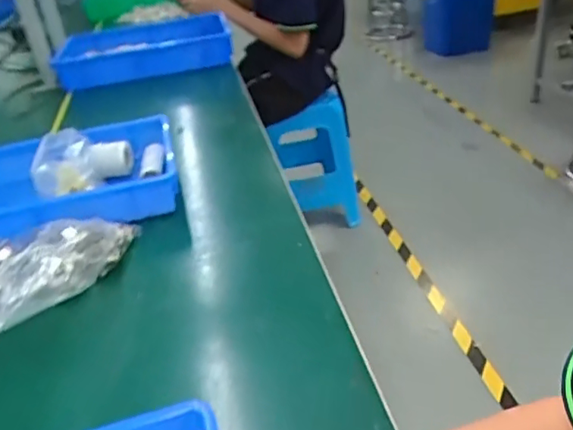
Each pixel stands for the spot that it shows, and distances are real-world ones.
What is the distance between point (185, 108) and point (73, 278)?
3.099 feet

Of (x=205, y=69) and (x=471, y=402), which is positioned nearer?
(x=205, y=69)

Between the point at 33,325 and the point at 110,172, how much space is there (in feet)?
1.089

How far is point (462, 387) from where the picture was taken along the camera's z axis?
1.808 metres

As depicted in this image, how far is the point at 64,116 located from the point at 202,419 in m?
1.053

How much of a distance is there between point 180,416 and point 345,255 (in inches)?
55.18

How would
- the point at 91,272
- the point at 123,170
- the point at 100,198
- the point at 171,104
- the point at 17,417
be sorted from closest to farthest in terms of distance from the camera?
the point at 17,417
the point at 91,272
the point at 100,198
the point at 123,170
the point at 171,104

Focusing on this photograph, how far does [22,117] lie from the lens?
1.465 m

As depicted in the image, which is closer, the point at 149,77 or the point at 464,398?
the point at 149,77

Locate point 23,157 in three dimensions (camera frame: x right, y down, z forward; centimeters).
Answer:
(-43.0, -9.5, 91.8)

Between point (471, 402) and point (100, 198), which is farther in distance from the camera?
point (471, 402)

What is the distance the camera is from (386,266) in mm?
1832

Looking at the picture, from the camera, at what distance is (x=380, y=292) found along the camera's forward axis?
177.8cm

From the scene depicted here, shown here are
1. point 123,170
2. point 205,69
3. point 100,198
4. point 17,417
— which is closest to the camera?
point 17,417

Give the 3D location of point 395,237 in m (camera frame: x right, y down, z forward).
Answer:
(0.376, 0.077, 1.934)

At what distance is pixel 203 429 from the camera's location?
1.438 ft

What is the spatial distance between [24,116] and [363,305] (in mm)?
1111

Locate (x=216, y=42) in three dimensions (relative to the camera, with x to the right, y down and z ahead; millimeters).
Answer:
(-155, -381, 1238)

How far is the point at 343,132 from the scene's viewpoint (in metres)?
2.021

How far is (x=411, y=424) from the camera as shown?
5.883ft

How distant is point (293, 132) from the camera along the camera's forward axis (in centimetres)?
194.8

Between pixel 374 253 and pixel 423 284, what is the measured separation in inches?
7.18

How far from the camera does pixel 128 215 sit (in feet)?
2.436
